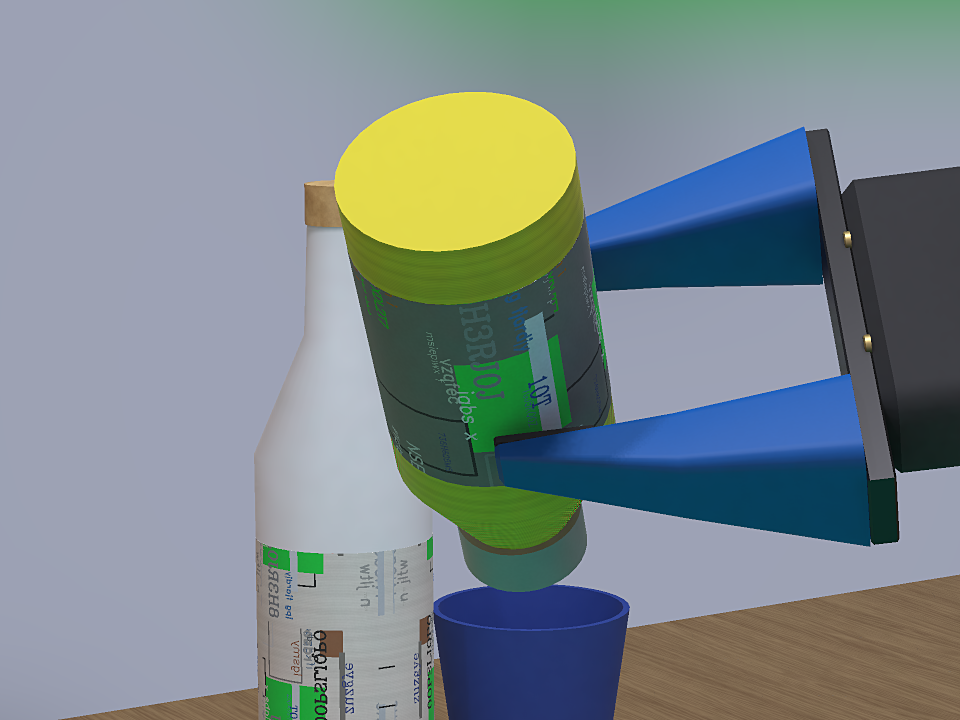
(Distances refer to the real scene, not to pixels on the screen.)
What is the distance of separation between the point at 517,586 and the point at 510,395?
0.074 metres

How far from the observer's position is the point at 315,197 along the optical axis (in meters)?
1.171

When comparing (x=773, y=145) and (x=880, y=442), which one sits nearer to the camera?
(x=880, y=442)

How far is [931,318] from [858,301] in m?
0.018

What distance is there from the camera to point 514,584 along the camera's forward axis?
660mm

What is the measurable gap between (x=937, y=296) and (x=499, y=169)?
0.332 feet

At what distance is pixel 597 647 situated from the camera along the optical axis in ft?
4.146

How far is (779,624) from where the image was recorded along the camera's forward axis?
547.0 cm

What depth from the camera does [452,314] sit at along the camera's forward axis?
585 mm

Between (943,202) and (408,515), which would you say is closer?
(943,202)

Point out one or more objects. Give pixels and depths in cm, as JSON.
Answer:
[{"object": "bottle", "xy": [478, 314], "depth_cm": 58.5}]

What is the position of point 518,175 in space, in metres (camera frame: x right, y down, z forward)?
(0.008, -0.039, 0.587)

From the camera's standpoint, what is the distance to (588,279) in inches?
23.79

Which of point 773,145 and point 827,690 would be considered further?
point 827,690

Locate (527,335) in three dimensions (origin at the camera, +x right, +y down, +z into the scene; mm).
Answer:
(10, -5, 593)

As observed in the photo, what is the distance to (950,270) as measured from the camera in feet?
2.021

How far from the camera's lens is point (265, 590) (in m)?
1.188

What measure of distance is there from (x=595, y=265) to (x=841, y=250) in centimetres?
5.8
